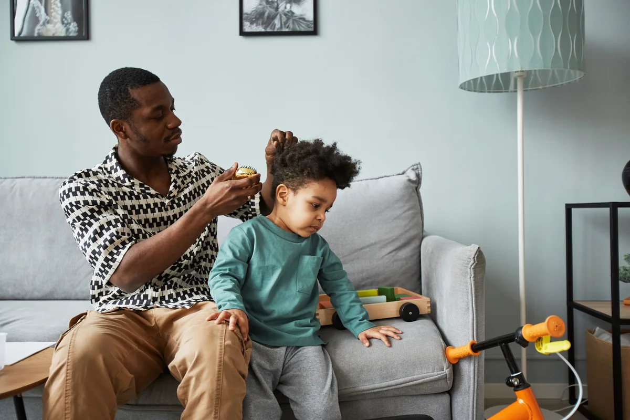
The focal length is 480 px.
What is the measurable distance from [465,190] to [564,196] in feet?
1.33

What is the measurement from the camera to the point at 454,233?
2.05 metres

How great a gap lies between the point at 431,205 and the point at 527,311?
0.60m

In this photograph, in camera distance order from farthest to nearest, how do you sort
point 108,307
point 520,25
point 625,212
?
point 625,212 → point 520,25 → point 108,307

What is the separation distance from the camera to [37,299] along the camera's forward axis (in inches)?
69.0

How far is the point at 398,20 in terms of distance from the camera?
6.65ft

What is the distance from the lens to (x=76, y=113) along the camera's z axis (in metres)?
2.09

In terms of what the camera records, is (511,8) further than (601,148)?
No

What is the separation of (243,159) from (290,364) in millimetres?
1114

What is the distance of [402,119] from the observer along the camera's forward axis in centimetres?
204

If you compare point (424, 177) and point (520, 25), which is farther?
point (424, 177)

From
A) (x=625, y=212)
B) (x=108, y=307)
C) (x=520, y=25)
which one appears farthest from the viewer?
(x=625, y=212)

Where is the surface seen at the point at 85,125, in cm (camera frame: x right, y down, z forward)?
(-100, -37, 208)

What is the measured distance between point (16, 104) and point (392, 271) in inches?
69.6

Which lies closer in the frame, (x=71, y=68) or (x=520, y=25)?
(x=520, y=25)

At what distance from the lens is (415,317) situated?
141 centimetres

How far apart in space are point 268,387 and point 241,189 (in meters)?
0.47

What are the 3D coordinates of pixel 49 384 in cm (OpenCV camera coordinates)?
(-53, 35, 96)

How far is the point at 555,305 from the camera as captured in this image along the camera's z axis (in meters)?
2.02

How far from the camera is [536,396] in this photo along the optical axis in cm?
200

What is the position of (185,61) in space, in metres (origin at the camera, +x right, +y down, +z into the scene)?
(-0.56, -0.64, 2.06)

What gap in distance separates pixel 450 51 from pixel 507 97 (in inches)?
12.2

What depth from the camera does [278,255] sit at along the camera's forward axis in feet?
4.19
